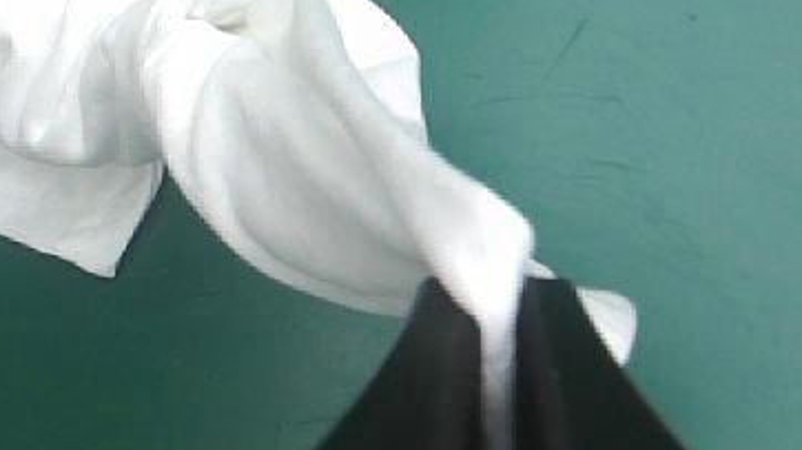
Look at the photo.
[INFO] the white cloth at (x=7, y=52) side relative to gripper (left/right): left
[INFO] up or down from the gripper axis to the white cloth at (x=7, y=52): down
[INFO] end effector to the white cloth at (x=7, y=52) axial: 0.162m
